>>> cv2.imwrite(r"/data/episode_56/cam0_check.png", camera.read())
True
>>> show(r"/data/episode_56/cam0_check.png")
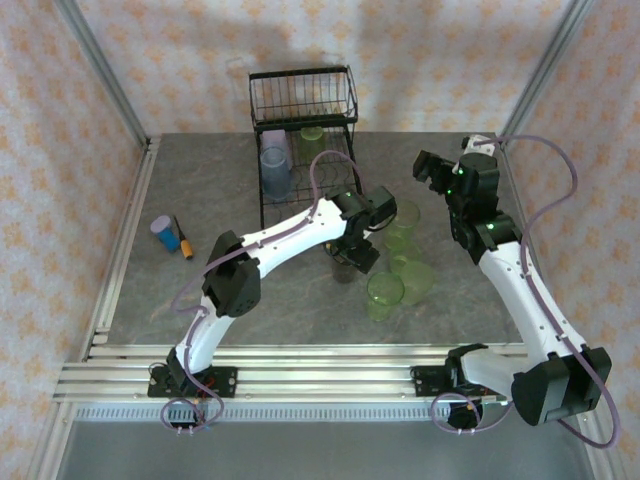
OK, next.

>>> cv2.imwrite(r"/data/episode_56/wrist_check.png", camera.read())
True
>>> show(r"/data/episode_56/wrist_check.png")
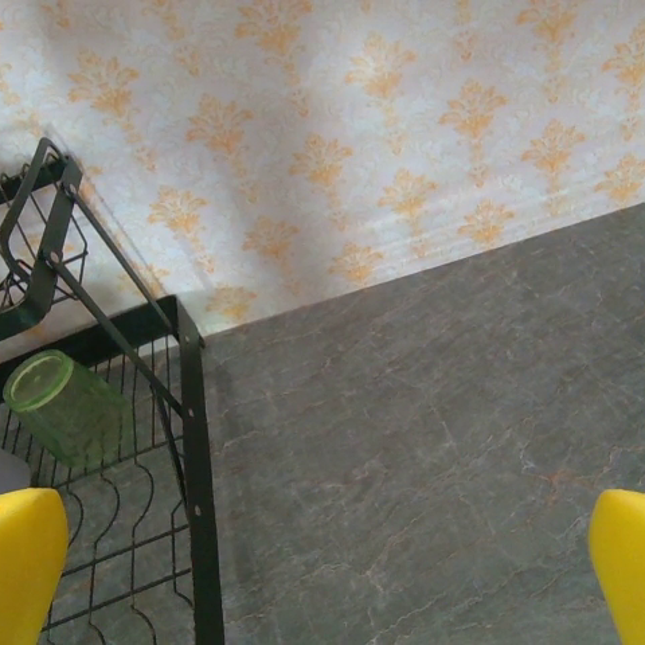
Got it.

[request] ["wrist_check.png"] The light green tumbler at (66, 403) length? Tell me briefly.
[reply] Around 12.0 centimetres, longest side.
